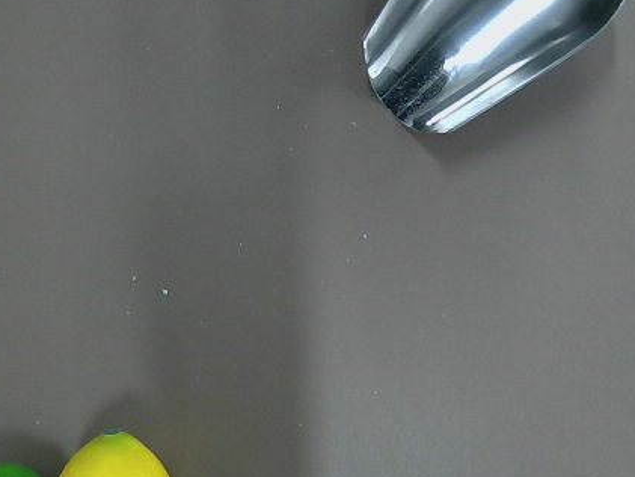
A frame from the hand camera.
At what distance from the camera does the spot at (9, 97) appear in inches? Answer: 16.3 inches
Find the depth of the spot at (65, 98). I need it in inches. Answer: 16.1 inches
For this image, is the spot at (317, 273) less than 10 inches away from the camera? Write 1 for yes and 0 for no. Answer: 0
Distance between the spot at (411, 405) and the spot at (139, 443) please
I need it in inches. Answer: 5.9 inches
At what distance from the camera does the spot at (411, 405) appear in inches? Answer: 15.1 inches
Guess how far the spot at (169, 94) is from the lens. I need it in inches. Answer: 15.8 inches
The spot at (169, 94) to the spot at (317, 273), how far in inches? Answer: 5.2 inches
